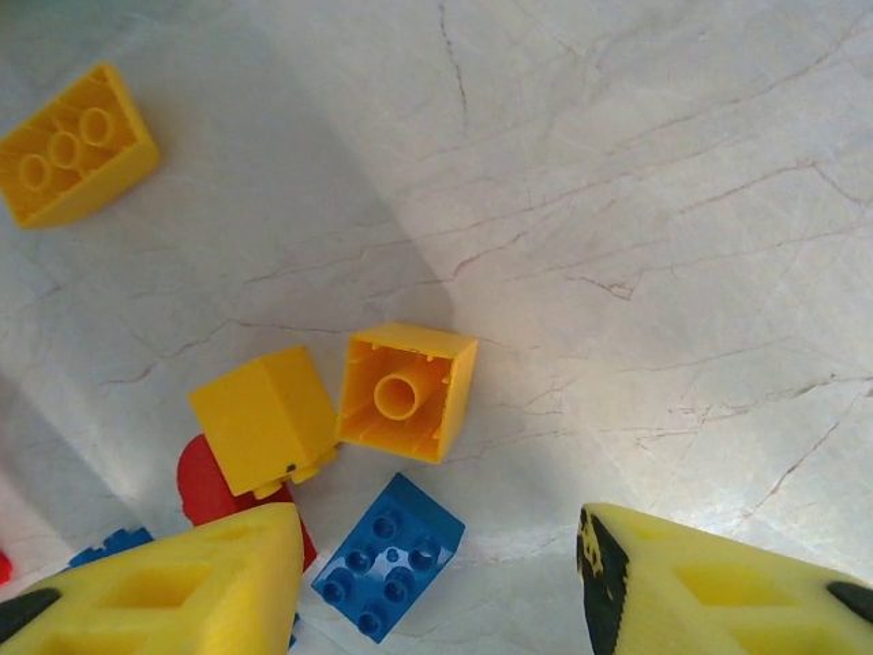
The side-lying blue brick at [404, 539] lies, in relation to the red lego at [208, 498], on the right side of it in the image.
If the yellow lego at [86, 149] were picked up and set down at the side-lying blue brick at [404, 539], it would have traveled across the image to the right.
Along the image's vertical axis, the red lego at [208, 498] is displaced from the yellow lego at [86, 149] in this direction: down.
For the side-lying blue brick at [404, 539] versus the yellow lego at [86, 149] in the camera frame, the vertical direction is down.
